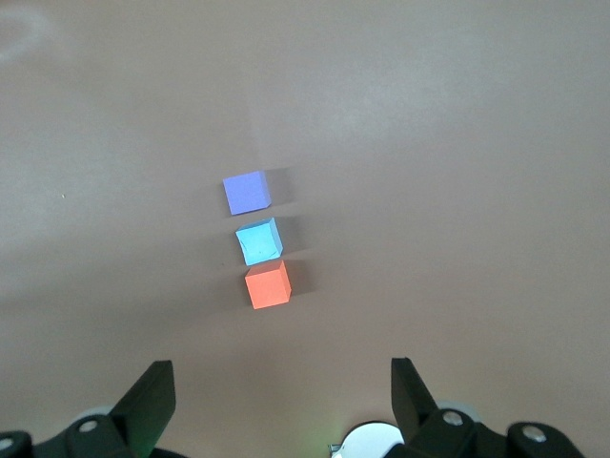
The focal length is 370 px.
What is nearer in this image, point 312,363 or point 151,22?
point 151,22

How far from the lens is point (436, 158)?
0.629 metres

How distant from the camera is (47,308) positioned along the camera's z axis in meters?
0.716

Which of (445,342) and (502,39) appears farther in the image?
(445,342)

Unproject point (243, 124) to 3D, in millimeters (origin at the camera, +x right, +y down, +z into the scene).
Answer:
(-109, -181, 630)

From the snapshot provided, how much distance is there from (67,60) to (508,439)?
778mm

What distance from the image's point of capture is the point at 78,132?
64.4cm

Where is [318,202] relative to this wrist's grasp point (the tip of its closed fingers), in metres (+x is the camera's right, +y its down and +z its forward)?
(0.031, -0.109, 0.490)

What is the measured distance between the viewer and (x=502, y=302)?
2.218 ft

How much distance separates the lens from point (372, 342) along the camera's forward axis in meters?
0.704

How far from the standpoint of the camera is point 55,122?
642mm

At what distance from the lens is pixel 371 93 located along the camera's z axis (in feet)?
2.005

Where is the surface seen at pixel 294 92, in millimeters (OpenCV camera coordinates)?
(-22, -231, 616)

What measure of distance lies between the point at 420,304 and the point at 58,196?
0.696m

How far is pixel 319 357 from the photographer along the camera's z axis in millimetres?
715

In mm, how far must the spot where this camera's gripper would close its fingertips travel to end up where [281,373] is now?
606

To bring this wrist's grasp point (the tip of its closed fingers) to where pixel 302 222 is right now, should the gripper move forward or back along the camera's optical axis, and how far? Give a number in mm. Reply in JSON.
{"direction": "forward", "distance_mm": 499}

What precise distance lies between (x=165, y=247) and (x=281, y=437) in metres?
0.454

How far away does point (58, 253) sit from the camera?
0.691 m

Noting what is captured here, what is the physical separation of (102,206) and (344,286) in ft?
1.534

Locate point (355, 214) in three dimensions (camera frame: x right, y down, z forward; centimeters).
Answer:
(8.6, -2.9, 65.5)

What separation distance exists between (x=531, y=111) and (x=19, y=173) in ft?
2.953

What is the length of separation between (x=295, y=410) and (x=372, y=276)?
0.321 metres

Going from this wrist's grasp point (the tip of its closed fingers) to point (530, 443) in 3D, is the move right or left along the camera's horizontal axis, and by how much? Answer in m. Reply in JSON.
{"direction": "right", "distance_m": 0.067}
